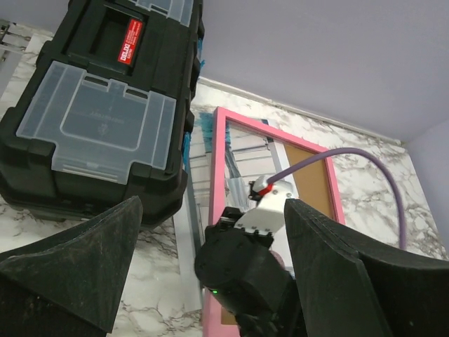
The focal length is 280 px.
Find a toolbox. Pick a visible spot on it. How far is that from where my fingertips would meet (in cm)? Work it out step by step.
Where the fingertips would meet: pixel (214, 206), depth ≈ 14.9 cm
Toolbox: pixel (95, 128), depth ≈ 28.3 cm
Forward = object depth − fingertip depth = 28.3 − 14.9 = 13.4 cm
Right of the fingertips ≈ -12.9 cm
Down from the fingertips ≈ -6.4 cm
Straight-line distance = √(forward² + right² + down²) = √(13.4² + (-12.9)² + (-6.4)²) = 19.7 cm
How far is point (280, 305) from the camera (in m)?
0.240
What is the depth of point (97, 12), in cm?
35.9
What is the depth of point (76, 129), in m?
0.273
